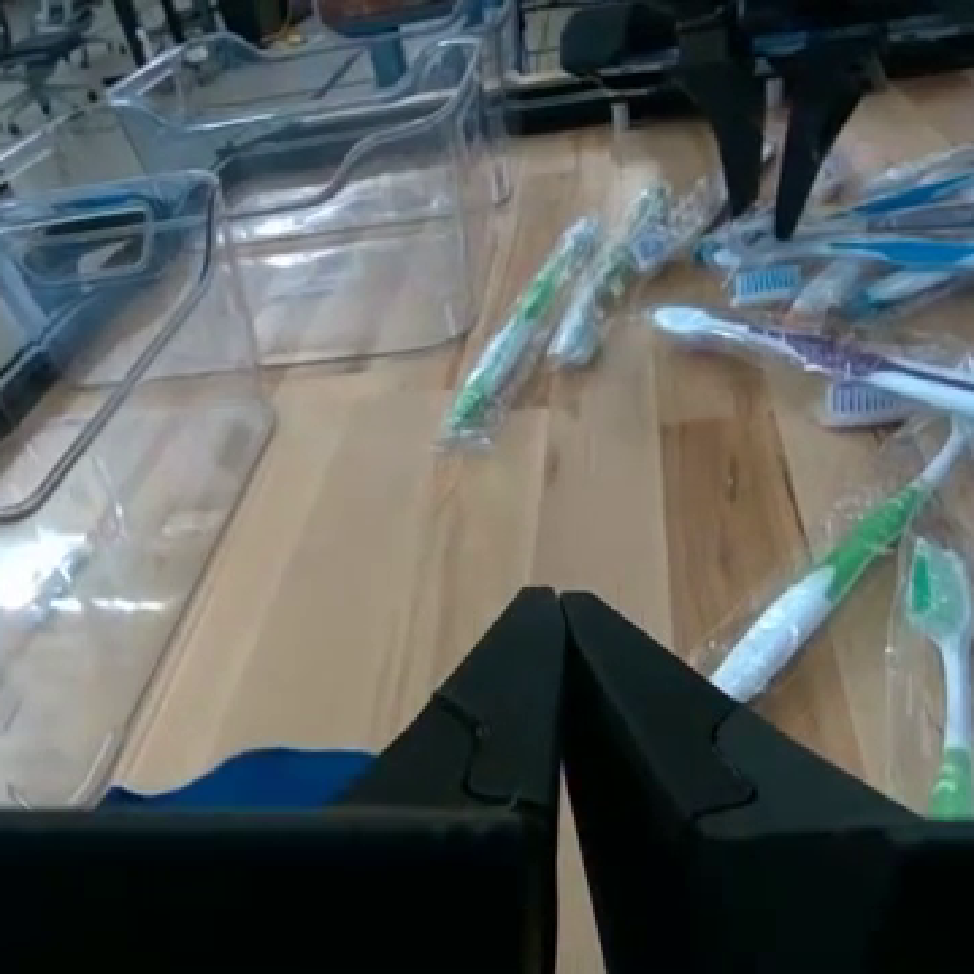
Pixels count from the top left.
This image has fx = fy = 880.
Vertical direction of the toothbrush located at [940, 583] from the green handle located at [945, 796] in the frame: up
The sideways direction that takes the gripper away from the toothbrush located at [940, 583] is left.
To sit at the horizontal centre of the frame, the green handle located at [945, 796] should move left.
